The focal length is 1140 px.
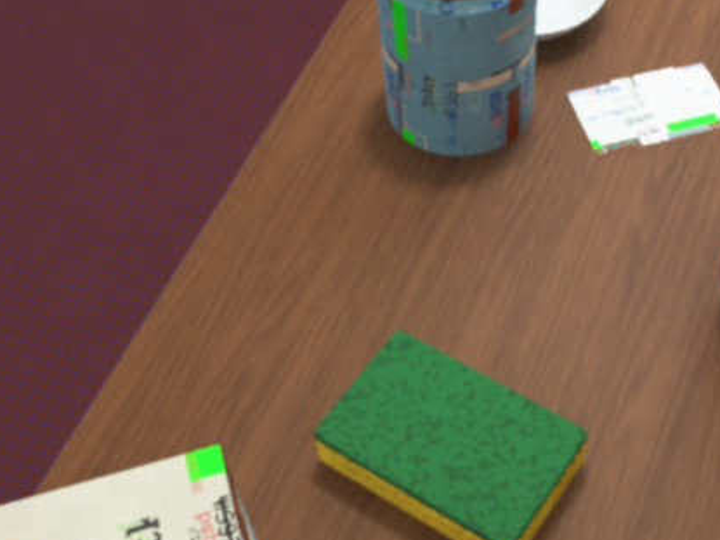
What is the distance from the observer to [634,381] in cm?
54.8

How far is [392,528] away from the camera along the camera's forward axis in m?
0.512

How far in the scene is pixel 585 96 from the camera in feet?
2.195

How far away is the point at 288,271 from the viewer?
0.609m

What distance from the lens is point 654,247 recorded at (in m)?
0.597

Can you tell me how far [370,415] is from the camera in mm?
520
